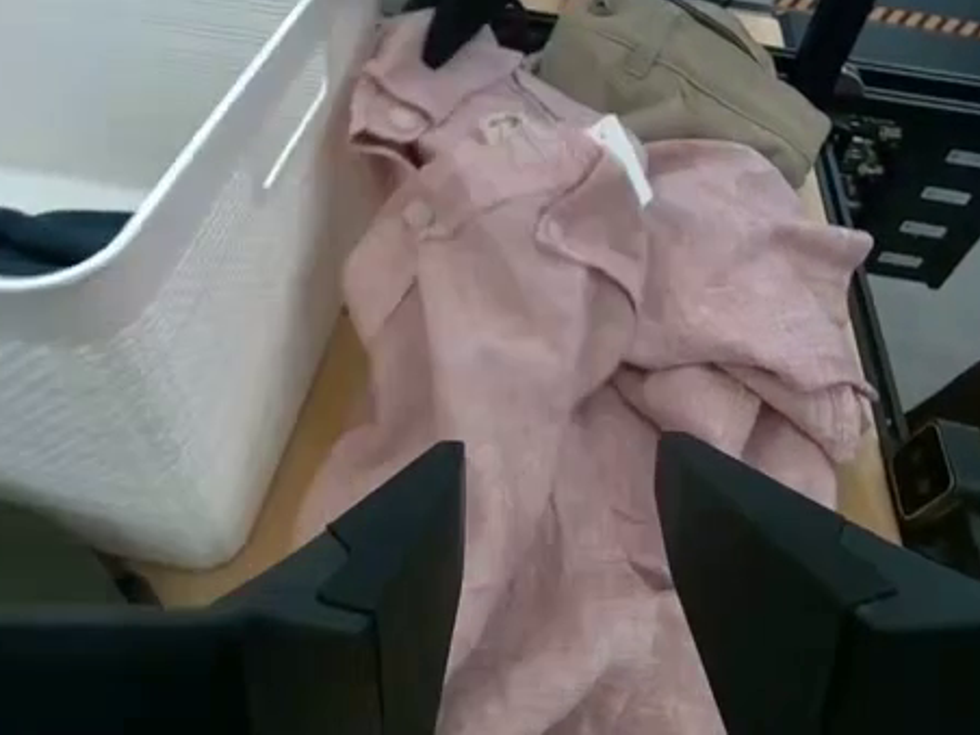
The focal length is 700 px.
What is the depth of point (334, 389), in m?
0.423
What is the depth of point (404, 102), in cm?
34.4
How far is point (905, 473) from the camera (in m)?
0.388
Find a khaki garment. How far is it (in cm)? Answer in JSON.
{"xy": [684, 53], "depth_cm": 52.6}
